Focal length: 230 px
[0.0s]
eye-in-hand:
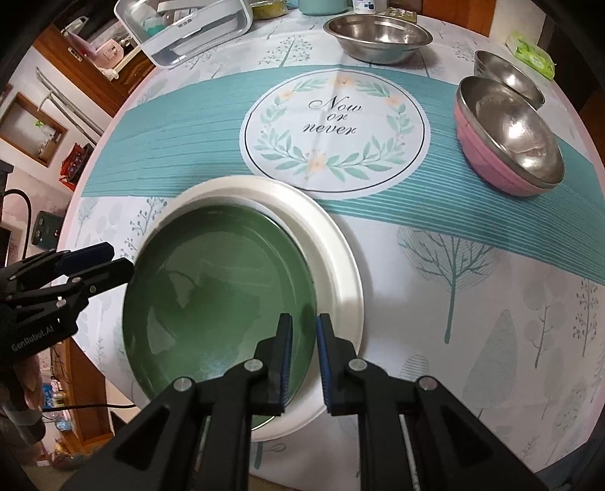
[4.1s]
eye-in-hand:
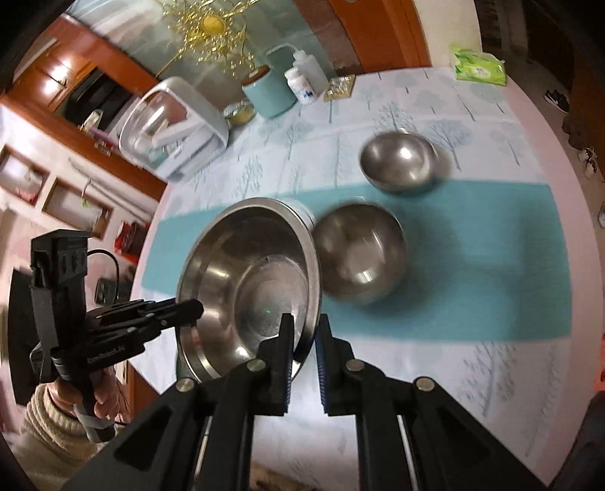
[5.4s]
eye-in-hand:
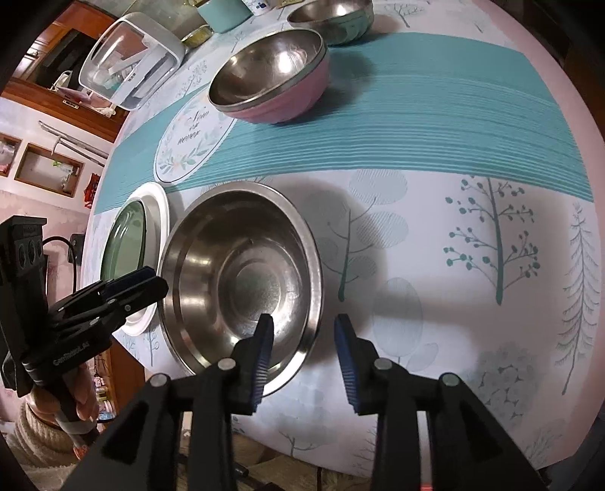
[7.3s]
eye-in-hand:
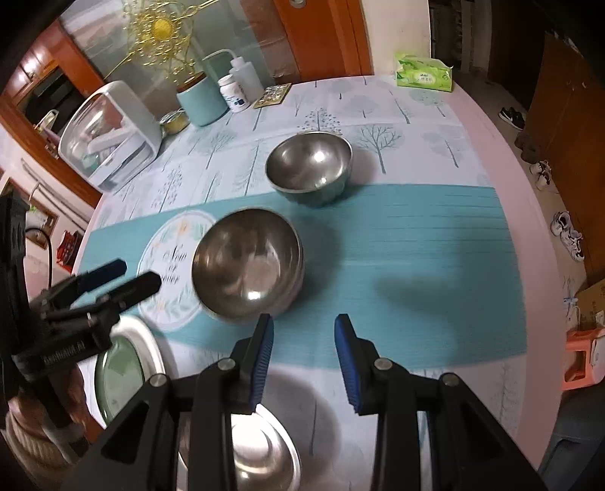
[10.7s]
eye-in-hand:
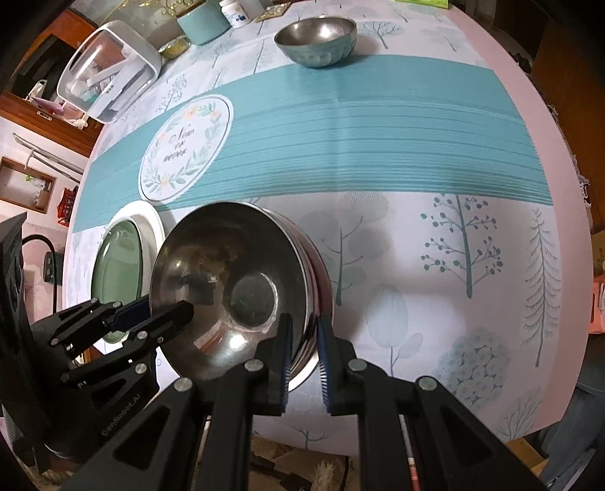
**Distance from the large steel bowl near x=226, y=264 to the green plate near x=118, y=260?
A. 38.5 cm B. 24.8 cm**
B. 24.8 cm

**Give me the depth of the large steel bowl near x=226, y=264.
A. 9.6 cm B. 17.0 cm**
B. 17.0 cm

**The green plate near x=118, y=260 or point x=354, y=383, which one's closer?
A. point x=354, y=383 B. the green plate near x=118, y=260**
A. point x=354, y=383

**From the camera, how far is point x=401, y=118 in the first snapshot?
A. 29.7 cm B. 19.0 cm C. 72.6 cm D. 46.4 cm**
B. 19.0 cm

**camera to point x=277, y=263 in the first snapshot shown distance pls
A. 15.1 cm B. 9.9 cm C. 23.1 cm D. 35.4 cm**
A. 15.1 cm

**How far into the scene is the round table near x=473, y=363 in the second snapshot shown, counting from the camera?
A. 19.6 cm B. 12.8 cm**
A. 19.6 cm

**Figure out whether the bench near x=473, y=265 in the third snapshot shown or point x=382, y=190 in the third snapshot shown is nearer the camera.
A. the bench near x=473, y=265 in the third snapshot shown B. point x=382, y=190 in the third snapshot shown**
A. the bench near x=473, y=265 in the third snapshot shown

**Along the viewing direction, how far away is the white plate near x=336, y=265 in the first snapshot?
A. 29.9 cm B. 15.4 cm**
B. 15.4 cm

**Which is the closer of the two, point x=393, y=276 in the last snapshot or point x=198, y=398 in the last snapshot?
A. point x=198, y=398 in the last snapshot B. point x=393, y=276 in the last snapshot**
A. point x=198, y=398 in the last snapshot

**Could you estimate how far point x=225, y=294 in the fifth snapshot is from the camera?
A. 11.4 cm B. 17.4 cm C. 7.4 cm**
B. 17.4 cm

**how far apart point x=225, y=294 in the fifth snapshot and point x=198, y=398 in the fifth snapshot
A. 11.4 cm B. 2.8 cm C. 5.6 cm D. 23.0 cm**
A. 11.4 cm

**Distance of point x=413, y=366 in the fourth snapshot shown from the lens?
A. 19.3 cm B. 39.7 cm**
A. 19.3 cm

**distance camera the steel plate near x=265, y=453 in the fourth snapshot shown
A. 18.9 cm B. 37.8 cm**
A. 18.9 cm

